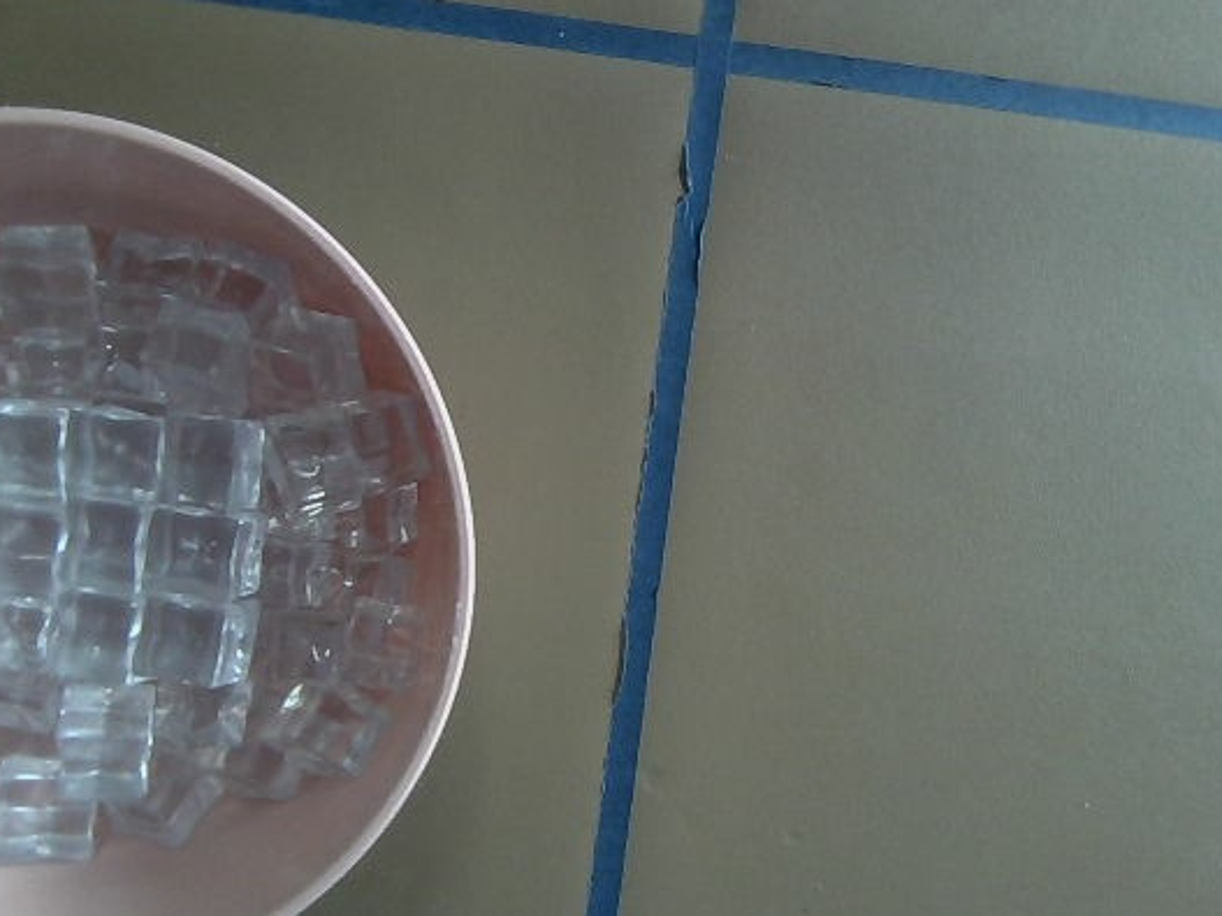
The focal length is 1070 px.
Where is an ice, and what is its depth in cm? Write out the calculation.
Location: (33, 824)
Edges: (42, 757), (42, 861)
Apparent size = 861 − 757 = 104 px
True size ≈ 2.7 cm
Distance = focal length × true size ÷ apparent size = 1070 × 2.7 ÷ 104 = 27.8 cm
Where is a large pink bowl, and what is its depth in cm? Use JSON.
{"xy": [147, 914], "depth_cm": 27.0}
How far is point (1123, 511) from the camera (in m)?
0.344
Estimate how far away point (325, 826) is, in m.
0.271
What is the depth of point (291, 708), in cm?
29.1
